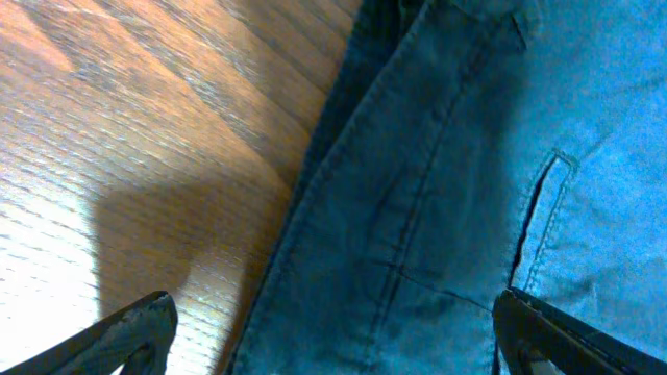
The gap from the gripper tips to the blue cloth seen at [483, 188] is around 9.4 centimetres.
